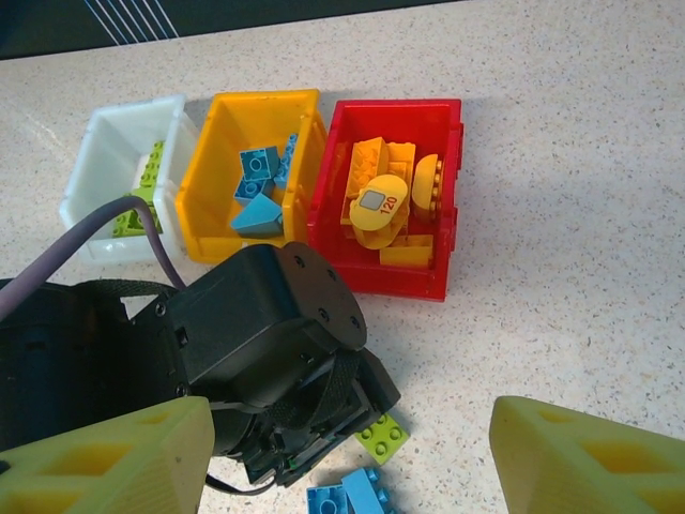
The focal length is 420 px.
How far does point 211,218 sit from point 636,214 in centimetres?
41.5

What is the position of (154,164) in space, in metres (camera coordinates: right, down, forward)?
(-0.231, -0.118, 0.509)

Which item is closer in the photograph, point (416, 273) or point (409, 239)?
point (416, 273)

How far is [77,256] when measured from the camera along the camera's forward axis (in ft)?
1.65

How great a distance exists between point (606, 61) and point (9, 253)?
29.66 inches

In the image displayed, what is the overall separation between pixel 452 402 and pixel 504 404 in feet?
0.93

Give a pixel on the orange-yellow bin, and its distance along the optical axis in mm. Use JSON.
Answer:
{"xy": [209, 209], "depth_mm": 442}

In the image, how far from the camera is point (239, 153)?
1.608ft

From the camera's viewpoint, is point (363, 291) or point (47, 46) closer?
point (363, 291)

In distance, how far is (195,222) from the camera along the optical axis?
0.42 metres

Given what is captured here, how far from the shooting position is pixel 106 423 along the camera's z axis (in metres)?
0.08

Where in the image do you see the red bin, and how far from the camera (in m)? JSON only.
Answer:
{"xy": [376, 273], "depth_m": 0.367}

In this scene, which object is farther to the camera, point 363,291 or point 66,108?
point 66,108

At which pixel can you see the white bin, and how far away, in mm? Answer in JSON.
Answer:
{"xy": [130, 111], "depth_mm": 479}

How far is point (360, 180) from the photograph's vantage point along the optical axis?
1.362 feet

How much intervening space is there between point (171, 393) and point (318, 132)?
0.32m

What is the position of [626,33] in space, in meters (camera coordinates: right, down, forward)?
(0.321, -0.259, 0.472)

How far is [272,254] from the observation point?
162mm

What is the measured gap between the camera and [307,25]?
594 millimetres

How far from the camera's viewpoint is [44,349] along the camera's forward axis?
14.2 centimetres
